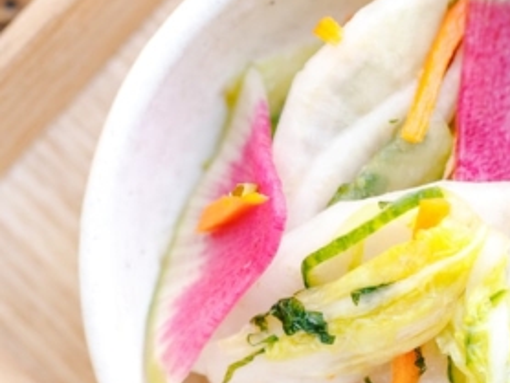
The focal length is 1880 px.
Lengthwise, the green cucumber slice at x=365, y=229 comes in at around 25 millimetres.
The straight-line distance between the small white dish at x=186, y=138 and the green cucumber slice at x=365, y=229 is 44 millimetres.
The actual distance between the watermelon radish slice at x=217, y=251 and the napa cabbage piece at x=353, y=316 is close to 32 millimetres.
